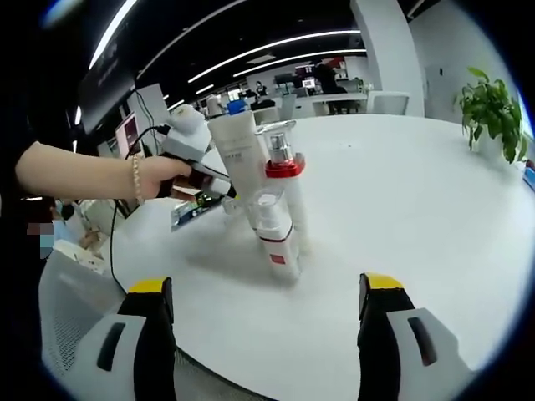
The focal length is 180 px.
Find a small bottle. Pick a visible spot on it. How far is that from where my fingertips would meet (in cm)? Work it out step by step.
Where the fingertips would meet: at (279, 272), depth ≈ 12.8 cm
Small bottle: at (276, 233), depth ≈ 15.2 cm
Ahead = object depth − fingertip depth = 15.2 − 12.8 = 2.4 cm
Right of the fingertips ≈ -0.2 cm
Down from the fingertips ≈ -2.7 cm
Total distance = √(ahead² + right² + down²) = √(2.4² + (-0.2)² + (-2.7)²) = 3.6 cm
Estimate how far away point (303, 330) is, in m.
0.146
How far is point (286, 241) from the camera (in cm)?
15.6
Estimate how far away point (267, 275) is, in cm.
22.1
